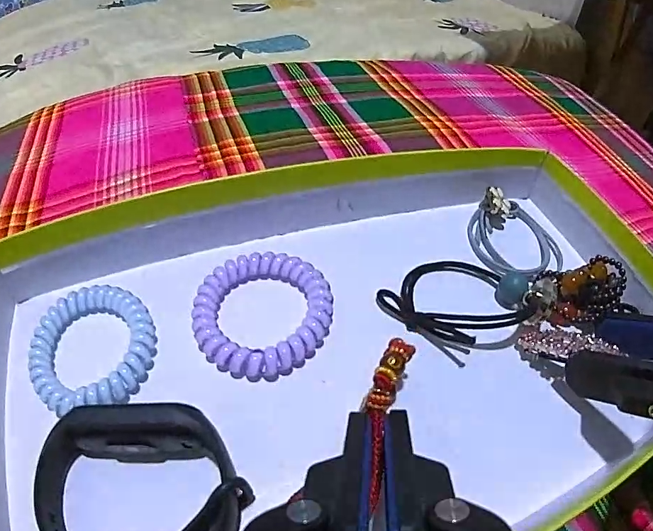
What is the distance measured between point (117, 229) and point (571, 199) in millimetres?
215

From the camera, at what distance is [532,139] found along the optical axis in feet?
0.95

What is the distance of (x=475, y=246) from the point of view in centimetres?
19.4

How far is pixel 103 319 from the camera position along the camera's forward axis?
153mm

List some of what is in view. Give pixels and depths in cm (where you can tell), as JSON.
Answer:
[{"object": "black band", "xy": [126, 456]}, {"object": "blue coil tie", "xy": [92, 347]}, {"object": "pink rhinestone hair clip", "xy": [559, 340], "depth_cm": 15.2}, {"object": "purple coil tie", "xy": [262, 315]}, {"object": "yellow pineapple bedspread", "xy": [112, 30], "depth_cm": 67.9}]

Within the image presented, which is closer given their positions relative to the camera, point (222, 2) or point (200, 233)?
point (200, 233)

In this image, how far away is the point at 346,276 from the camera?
0.578 feet

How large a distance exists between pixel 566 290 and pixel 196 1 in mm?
970

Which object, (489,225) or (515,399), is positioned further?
(489,225)

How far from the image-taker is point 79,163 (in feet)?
0.75

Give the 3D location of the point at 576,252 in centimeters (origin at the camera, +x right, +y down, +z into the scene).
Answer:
(13.1, -0.9, 20.4)

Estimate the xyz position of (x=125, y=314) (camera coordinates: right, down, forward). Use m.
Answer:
(-0.075, 0.017, 0.150)

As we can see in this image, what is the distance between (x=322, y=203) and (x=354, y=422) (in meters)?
0.10

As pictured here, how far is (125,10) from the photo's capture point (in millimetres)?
788

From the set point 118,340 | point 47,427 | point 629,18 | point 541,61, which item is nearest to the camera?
point 47,427

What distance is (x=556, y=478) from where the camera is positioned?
0.12 m

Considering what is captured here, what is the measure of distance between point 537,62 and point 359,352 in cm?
94.9

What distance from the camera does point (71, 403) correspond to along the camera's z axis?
125mm
